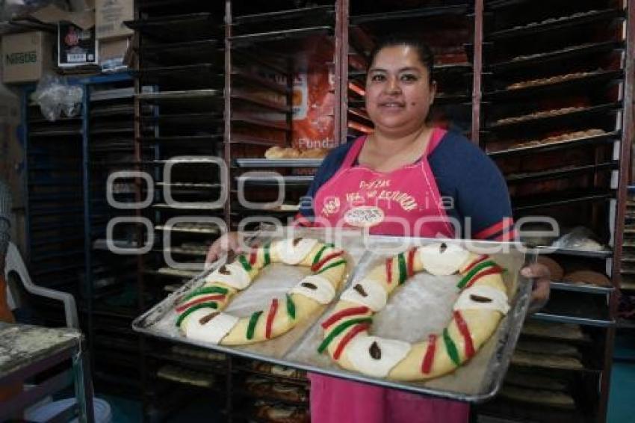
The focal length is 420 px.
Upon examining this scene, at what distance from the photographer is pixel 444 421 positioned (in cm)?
130

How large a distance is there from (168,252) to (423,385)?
2.15 m

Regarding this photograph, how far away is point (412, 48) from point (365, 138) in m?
0.38

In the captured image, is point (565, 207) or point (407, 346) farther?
point (565, 207)

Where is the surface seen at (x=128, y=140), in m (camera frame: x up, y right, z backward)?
(0.51, -1.36, -3.05)

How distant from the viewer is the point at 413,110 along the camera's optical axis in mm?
1399

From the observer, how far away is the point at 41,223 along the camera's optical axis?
11.9ft

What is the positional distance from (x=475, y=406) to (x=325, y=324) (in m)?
1.29

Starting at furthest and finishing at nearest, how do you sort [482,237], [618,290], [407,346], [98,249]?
1. [98,249]
2. [618,290]
3. [482,237]
4. [407,346]

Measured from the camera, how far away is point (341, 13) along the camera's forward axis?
2.21m

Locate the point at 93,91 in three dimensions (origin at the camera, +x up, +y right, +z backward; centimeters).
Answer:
(88, -164, -311)

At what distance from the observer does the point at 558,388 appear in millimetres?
2158

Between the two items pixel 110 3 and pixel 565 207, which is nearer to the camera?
pixel 565 207

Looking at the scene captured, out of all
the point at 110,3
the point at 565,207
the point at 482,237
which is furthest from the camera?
the point at 110,3

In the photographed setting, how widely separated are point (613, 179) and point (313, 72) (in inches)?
75.8

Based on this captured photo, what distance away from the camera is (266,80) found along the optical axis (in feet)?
9.14

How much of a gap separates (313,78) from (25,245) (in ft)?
9.29

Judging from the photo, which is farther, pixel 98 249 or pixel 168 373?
pixel 98 249

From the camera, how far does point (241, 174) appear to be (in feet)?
8.40

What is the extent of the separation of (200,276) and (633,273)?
429cm

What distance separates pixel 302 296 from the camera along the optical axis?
1229 millimetres

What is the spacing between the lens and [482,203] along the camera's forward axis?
1301mm

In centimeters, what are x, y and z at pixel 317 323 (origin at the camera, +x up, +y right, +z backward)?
(-31, 0, -118)
